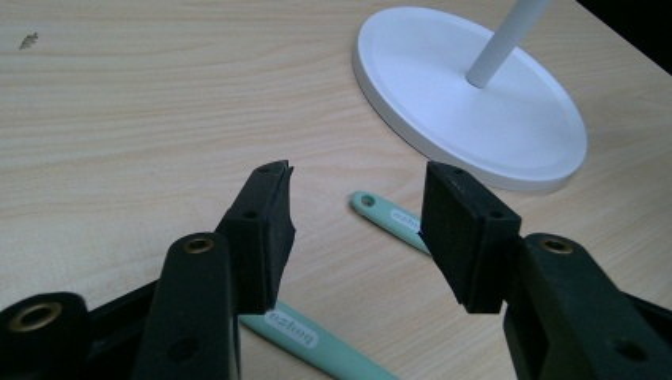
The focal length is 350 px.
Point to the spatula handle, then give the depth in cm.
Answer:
(392, 222), 18.6 cm

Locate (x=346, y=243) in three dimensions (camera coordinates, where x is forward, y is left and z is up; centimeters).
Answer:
(18.0, -0.5, -2.7)

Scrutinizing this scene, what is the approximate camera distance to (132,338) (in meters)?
0.064

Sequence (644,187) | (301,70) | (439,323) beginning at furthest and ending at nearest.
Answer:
1. (644,187)
2. (301,70)
3. (439,323)

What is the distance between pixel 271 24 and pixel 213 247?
0.806ft

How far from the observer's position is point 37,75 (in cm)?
18.4

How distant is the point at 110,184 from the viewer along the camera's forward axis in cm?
16.1

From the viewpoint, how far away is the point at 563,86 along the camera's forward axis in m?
0.359

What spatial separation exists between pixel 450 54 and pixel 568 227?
0.560 feet

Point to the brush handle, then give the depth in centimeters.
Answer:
(317, 344), 14.1 centimeters

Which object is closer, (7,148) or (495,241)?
(495,241)

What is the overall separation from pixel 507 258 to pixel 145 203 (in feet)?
0.504

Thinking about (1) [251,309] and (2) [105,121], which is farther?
(2) [105,121]

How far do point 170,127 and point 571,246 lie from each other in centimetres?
18.9

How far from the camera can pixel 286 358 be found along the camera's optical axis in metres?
0.141

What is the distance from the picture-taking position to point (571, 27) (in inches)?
18.47

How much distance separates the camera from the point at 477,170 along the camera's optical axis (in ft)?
0.747

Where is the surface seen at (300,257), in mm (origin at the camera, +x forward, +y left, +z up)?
(168, 17, -33)

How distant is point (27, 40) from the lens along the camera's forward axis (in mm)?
195
